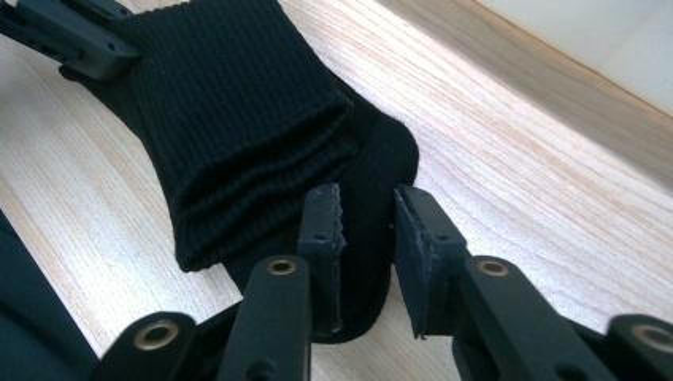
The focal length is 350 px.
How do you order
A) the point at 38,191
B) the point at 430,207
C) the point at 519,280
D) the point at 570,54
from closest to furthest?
the point at 519,280 < the point at 430,207 < the point at 570,54 < the point at 38,191

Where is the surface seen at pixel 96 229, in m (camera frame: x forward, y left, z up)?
(0.152, 0.107, -0.017)

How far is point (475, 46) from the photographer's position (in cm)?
14.7

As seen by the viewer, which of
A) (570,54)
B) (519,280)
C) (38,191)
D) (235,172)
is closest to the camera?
(519,280)

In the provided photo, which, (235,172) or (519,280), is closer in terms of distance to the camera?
(519,280)

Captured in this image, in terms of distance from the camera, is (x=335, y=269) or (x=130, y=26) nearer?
(x=335, y=269)

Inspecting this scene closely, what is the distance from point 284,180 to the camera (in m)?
0.11

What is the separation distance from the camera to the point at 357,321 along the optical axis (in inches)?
4.21

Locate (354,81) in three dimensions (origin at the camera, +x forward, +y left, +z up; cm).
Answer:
(15.2, -0.8, 4.8)

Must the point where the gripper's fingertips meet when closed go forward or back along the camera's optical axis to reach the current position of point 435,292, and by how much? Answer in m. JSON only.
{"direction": "back", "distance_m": 0.042}

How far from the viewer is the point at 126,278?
144 millimetres

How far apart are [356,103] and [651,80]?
0.332ft

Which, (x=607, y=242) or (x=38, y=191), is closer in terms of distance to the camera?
(x=607, y=242)

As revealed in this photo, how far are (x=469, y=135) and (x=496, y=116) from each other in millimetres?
13

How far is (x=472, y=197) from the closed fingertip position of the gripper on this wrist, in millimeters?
47

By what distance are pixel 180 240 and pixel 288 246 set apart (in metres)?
0.04

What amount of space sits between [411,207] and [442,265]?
2.3cm

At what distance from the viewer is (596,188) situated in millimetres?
124

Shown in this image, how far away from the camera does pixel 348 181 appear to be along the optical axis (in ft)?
0.34

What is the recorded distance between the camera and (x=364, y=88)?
150 mm

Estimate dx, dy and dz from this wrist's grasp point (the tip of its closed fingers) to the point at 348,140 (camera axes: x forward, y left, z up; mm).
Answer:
(6, 5, 24)

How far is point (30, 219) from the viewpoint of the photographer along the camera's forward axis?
0.16m

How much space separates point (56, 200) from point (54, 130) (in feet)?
0.12

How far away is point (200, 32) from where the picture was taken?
0.425 ft

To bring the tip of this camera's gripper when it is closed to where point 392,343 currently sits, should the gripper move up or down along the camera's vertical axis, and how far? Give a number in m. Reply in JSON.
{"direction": "down", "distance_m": 0.048}

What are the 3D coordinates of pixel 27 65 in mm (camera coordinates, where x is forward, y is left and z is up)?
(186, 167, 67)
